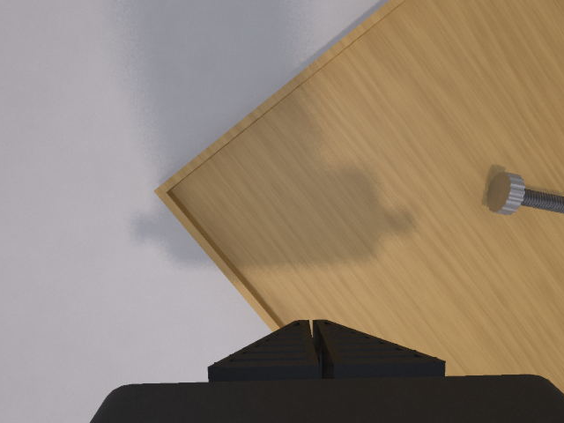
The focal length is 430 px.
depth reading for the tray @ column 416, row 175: 8.1 inches
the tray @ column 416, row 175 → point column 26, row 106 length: 7.2 inches
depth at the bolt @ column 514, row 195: 7.5 inches
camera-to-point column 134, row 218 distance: 8.2 inches
